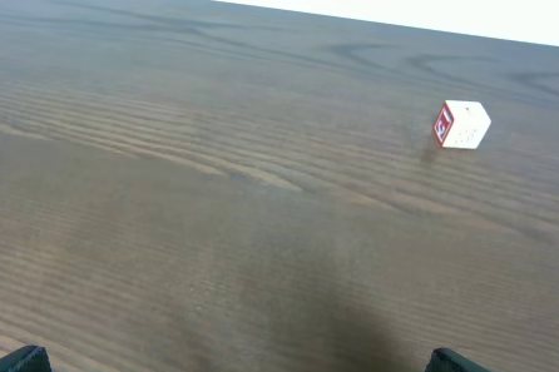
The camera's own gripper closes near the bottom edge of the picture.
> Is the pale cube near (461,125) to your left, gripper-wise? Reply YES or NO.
NO
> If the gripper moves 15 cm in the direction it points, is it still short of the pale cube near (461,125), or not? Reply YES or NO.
YES
